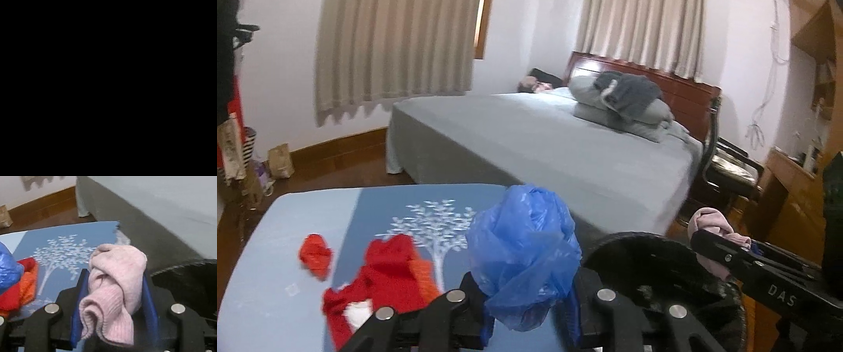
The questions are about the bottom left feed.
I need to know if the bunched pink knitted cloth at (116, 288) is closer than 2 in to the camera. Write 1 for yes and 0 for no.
0

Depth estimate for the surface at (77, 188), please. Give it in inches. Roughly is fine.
About 67 in from the camera.

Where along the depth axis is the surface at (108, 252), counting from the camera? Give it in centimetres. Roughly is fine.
Approximately 11 cm.

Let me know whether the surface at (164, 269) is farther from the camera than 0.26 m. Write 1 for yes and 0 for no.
1

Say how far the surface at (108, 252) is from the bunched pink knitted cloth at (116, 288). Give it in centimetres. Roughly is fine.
The distance is about 3 cm.

